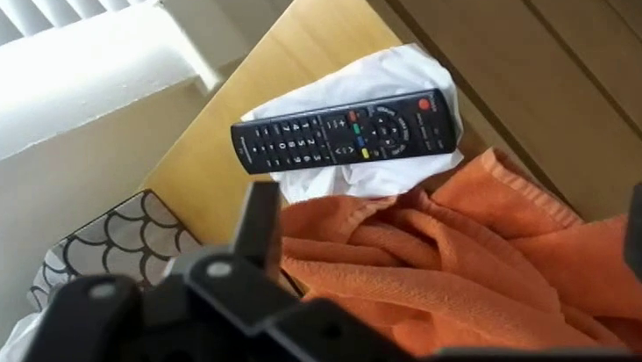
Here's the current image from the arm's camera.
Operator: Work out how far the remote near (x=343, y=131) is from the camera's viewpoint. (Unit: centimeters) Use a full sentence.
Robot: From the viewpoint of this photo, the remote near (x=343, y=131) is 51.2 centimeters away.
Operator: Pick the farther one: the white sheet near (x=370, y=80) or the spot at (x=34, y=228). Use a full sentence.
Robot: Given the white sheet near (x=370, y=80) and the spot at (x=34, y=228), the farther one from the lens is the spot at (x=34, y=228).
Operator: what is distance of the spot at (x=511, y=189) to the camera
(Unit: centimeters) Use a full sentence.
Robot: The spot at (x=511, y=189) has a depth from the camera of 46.7 centimeters.
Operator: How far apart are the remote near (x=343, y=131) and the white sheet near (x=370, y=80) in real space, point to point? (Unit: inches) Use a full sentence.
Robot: Going straight from the remote near (x=343, y=131) to the white sheet near (x=370, y=80) covers 1.9 inches.
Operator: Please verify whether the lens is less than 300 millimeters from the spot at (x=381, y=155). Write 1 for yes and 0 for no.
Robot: 0
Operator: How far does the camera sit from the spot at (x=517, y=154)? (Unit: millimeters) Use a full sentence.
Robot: The z-distance from the camera to the spot at (x=517, y=154) is 518 millimeters.
